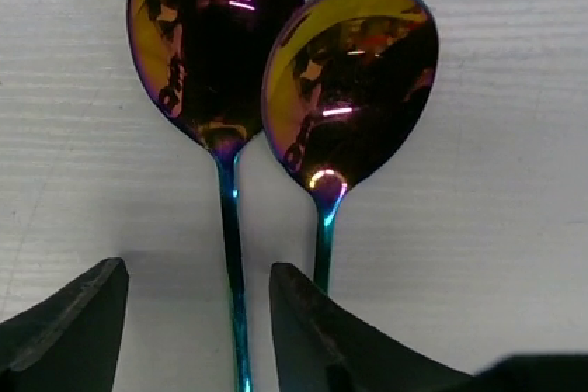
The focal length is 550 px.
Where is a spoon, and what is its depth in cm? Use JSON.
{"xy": [352, 61], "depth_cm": 11.2}
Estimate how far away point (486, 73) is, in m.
0.137
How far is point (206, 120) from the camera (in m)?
0.127
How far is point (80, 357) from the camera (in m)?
0.104
